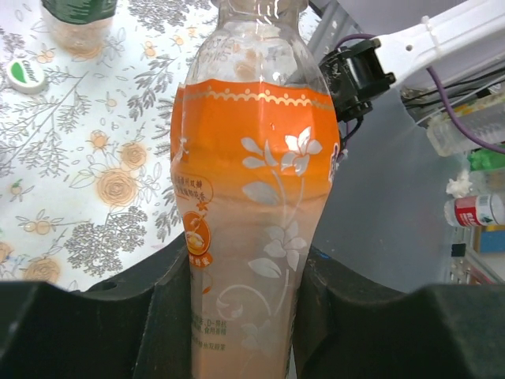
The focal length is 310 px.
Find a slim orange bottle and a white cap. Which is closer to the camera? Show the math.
Slim orange bottle: pixel (255, 146), depth: about 7.7 cm
White cap: pixel (25, 74), depth: about 29.6 cm
Comparison: 7.7 < 29.6
Closer to the camera: slim orange bottle
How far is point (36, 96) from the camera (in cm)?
30.9
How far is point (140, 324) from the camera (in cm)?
6.2
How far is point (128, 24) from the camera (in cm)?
37.7
